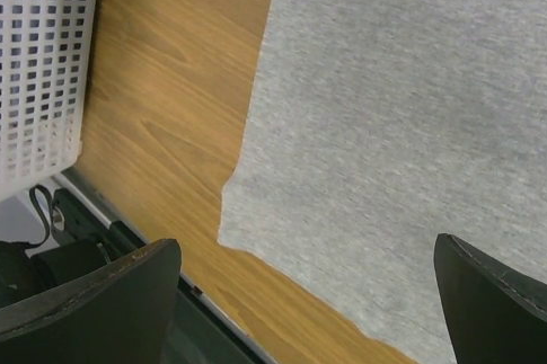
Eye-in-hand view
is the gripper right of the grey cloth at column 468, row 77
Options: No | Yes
No
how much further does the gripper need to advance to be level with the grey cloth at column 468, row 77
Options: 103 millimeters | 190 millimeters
103 millimeters
